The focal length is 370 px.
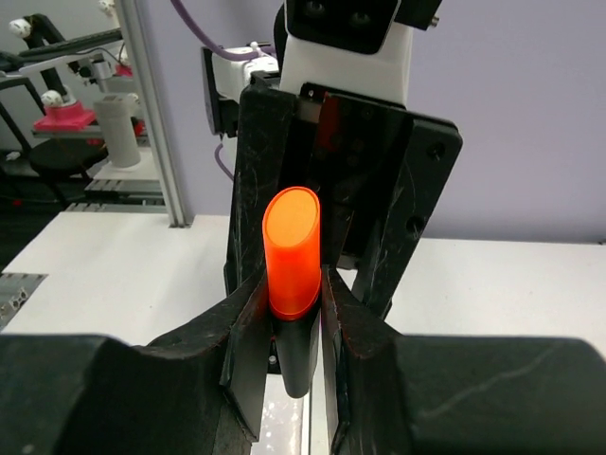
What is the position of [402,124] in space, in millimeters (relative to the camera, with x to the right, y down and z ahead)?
(40, -44, 161)

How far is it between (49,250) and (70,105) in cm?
69.7

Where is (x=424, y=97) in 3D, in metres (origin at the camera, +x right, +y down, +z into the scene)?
(0.212, -0.239, 0.693)

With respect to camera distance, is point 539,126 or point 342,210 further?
point 539,126

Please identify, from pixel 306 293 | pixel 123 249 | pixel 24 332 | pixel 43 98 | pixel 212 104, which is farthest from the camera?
pixel 43 98

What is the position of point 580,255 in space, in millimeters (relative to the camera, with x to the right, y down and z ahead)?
(584, 66, 796)

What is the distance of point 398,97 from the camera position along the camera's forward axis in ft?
0.537

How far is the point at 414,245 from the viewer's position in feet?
0.527

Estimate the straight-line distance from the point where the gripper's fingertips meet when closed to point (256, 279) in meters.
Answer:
0.029

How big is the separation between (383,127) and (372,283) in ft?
0.224

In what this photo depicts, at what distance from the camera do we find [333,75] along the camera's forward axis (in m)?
0.162

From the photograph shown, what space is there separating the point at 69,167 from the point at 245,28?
1243 mm

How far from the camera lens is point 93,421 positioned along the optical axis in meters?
0.036

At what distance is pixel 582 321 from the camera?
0.650 meters

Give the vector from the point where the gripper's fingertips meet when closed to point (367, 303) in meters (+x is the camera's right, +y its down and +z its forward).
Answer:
(0.030, 0.014, 0.009)

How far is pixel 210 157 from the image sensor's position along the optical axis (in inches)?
30.81

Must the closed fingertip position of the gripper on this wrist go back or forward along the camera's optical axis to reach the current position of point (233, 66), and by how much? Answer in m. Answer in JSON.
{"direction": "forward", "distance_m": 0.270}

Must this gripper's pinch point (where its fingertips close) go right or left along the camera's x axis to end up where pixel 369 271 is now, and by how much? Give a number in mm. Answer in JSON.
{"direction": "right", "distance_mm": 31}

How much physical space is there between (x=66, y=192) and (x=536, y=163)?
1903 mm

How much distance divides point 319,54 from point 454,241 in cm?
75.1

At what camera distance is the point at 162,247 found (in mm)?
788

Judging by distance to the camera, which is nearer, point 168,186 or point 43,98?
point 168,186

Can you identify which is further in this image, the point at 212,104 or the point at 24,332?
the point at 24,332

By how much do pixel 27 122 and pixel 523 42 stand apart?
6.748 ft

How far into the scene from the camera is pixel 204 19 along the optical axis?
0.620m

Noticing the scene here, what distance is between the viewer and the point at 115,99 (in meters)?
0.974

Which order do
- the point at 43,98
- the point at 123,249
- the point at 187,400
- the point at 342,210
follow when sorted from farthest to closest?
1. the point at 43,98
2. the point at 123,249
3. the point at 342,210
4. the point at 187,400
